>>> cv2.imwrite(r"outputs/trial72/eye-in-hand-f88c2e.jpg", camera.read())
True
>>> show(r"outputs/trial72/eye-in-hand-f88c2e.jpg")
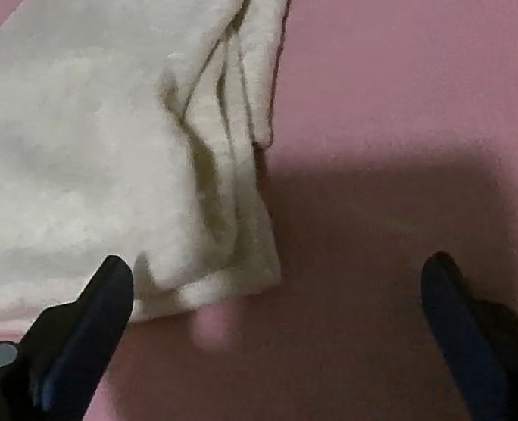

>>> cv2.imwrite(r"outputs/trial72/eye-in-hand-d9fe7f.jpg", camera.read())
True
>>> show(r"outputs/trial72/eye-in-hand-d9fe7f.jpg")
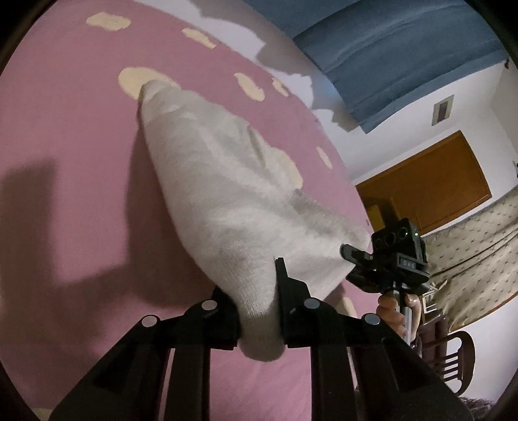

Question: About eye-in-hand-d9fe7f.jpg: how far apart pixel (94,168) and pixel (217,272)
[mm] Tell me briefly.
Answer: About 126 millimeters.

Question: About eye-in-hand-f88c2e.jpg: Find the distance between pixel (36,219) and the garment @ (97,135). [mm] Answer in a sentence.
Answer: They're about 42 millimeters apart.

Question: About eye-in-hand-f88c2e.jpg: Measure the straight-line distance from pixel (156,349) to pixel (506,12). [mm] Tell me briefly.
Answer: 182 millimeters

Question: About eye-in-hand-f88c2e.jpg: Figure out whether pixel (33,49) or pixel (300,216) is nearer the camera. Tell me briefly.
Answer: Pixel (300,216), it seems.

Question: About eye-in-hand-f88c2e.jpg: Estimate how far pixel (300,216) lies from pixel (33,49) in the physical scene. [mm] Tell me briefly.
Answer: Roughly 201 millimeters.

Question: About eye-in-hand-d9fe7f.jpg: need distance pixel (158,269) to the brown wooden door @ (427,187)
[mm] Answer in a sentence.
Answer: It's about 2472 millimeters.

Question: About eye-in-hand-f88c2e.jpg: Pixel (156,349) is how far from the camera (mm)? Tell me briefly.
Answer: Close to 152 millimeters.

